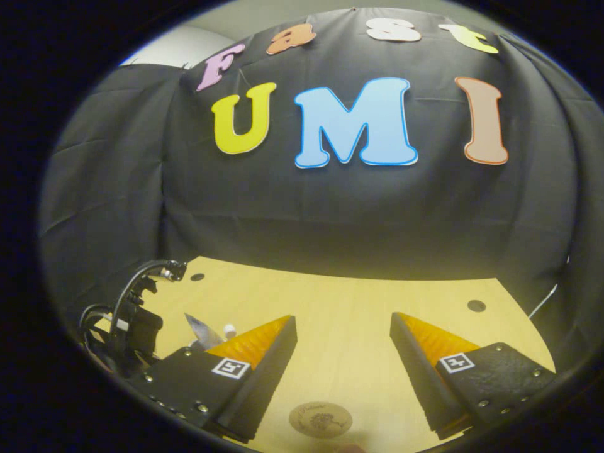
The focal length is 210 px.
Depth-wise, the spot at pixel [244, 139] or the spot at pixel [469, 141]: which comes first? The spot at pixel [469, 141].
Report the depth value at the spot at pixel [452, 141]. 357 millimetres.
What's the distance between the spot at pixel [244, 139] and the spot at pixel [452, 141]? 688 millimetres.
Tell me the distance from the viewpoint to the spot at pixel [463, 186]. 385 millimetres.
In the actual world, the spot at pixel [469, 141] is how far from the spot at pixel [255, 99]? 724 millimetres.
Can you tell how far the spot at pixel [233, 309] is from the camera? 486 millimetres.
